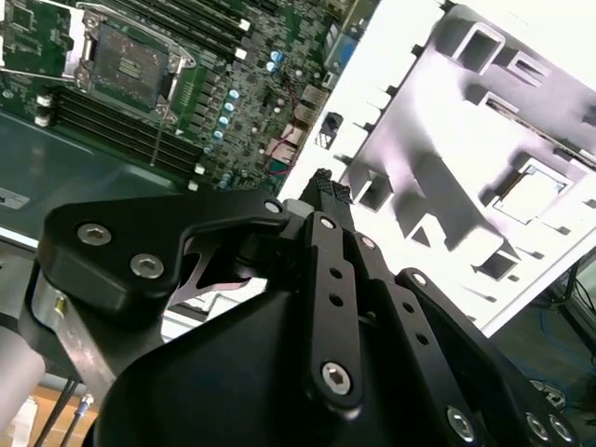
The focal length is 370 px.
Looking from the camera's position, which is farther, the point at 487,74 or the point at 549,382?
the point at 549,382

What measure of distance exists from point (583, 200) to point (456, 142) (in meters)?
0.168

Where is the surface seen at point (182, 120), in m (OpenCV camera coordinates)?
(-0.106, -0.095, 0.346)

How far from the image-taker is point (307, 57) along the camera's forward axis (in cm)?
31.3

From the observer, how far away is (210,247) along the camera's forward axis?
99 mm

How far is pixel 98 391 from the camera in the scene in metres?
0.067

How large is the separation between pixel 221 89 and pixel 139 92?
0.075 metres

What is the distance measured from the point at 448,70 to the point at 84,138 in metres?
0.348

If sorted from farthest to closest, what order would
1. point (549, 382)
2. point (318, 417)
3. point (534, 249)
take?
point (549, 382) > point (534, 249) > point (318, 417)

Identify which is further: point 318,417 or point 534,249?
point 534,249

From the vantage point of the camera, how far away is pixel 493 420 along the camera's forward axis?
0.268 ft

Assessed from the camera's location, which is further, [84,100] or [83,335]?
[84,100]

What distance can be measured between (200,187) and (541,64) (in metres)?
0.322

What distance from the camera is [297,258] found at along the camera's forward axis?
0.352 ft

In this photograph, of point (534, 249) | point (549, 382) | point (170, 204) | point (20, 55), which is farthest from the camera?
point (549, 382)

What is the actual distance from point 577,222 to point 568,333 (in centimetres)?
161.1

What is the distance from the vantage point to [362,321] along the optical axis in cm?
9.3

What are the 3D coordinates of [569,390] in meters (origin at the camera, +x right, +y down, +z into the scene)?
(1.389, 0.860, 1.858)

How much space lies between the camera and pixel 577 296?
115.0 centimetres

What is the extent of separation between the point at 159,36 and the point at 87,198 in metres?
0.150

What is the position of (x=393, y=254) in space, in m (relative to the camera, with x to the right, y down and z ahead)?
(0.116, 0.040, 0.444)

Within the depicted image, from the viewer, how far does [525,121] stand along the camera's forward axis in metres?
0.341

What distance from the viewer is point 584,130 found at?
1.146 feet
